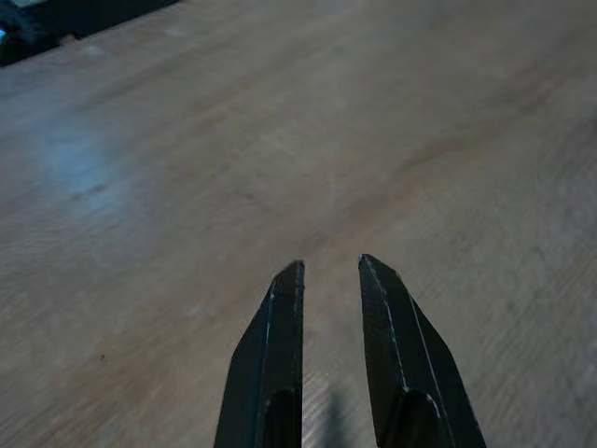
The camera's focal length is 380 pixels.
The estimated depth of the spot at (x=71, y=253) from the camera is 208 millimetres.
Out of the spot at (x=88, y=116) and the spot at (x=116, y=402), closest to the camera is the spot at (x=116, y=402).
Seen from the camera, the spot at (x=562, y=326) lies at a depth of 162 millimetres.
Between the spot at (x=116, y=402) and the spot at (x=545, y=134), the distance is 278 millimetres.
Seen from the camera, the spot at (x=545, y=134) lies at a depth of 242 millimetres.
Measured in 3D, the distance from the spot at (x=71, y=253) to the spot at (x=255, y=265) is 103 millimetres.
